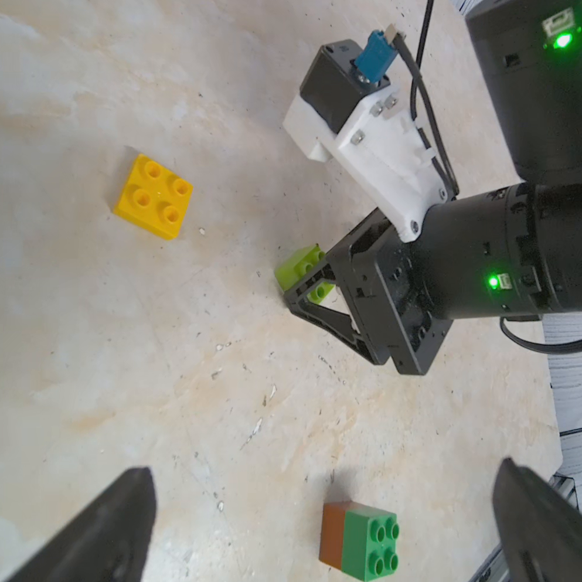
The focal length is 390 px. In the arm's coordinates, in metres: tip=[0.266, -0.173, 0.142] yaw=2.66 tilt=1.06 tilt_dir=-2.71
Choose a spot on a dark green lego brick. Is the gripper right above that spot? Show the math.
Dark green lego brick: at (371, 534)
Going straight down, the gripper lands at: (108, 434)
Error right in the image: about 0.147 m
Error up in the image: about -0.062 m
Image right, in the arm's axes = (cos(yaw), sin(yaw)) = (cos(2.66), sin(2.66)) = (-0.886, 0.463)
Image up, in the arm's axes = (-sin(yaw), cos(yaw)) = (-0.463, -0.886)
Move = error right * image right + error up * image up = 0.147 * (-0.886, 0.463) + (-0.062) * (-0.463, -0.886) = (-0.102, 0.123) m
Goal = tip + move = (0.266, -0.173) + (-0.102, 0.123) = (0.164, -0.050) m
Distance to move = sqrt((-0.102)^2 + 0.123^2) = 0.160 m
Lined up (within 0.02 m)? 0.160 >= 0.02, so no
